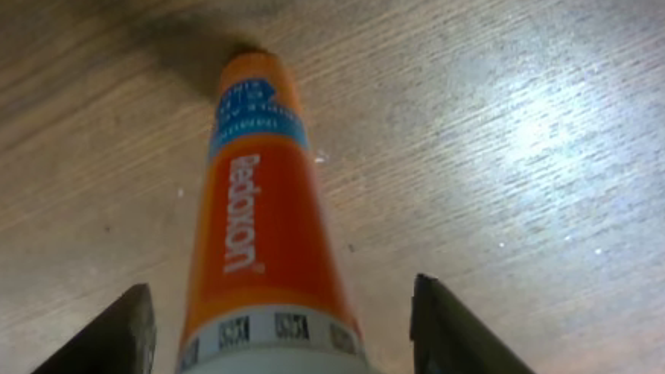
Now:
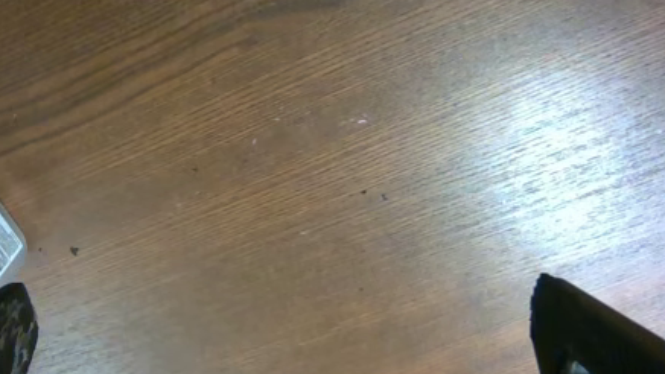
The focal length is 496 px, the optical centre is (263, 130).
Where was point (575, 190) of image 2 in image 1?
[590, 227]
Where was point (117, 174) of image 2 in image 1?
[10, 238]
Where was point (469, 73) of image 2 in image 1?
[455, 94]
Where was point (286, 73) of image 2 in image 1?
[213, 105]
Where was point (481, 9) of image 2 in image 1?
[470, 10]
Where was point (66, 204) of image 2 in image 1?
out of view
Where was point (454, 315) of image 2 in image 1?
hidden
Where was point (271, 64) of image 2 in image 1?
[192, 95]
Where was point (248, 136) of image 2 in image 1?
[172, 185]
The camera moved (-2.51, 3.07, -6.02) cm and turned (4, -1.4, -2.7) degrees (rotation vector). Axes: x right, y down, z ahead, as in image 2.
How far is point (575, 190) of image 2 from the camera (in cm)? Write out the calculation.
In image 1: (590, 227)
Lens distortion: small
Corrected for the turn = (590, 227) rotated by (-4, 1.4, 2.7) degrees = (608, 282)
Shift in y = 282 - 190 = 92 px
Pixels from centre = 282 - 130 = 152 px
Depth = (focal length * move down - pixels from centre * move ahead) / shift = (496 * 3.07 - 152 * (-6.02)) / 92 = (1522.72 - (-915.04)) / 92 = 2437.76 / 92 = 26.5 cm
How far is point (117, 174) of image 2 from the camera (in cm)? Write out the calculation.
In image 1: (10, 238)
Lens distortion: small
Corrected for the turn = (10, 238) rotated by (-4, 1.4, 2.7) degrees = (15, 261)
Shift in x = 15 - 117 = -102 px
Pixels from centre = 15 - 263 = -248 px
Depth = (focal length * move right - pixels from centre * move ahead) / shift = (496 * (-2.51) - (-248) * (-6.02)) / (-102) = (-1244.96 - 1492.96) / (-102) = -2737.92 / (-102) = 26.8 cm
